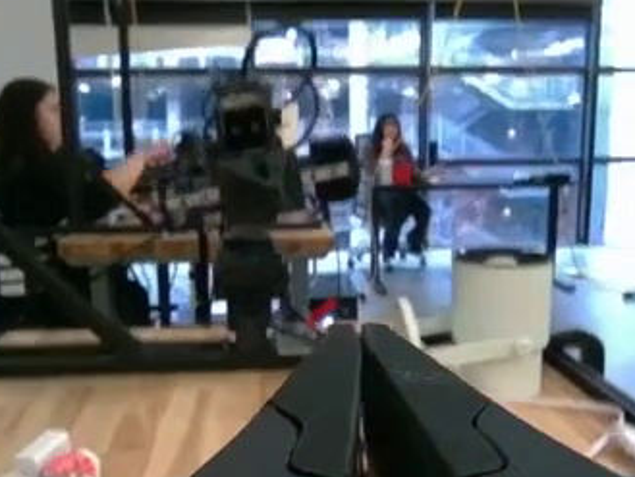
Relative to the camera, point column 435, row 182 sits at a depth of 4377 millimetres.
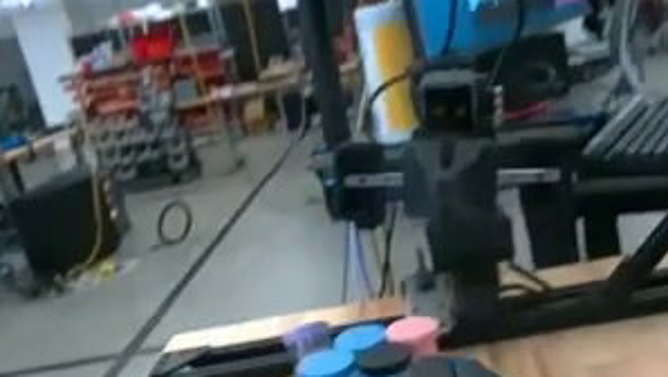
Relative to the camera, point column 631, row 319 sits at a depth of 749 millimetres.
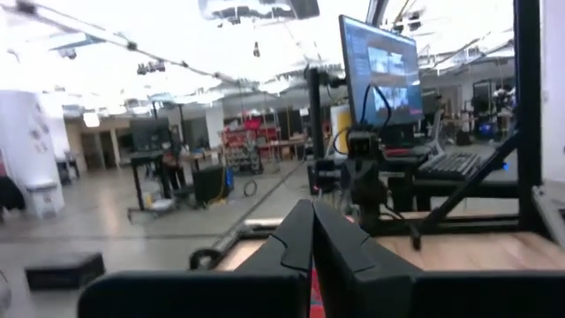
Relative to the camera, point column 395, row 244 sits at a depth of 647 millimetres.
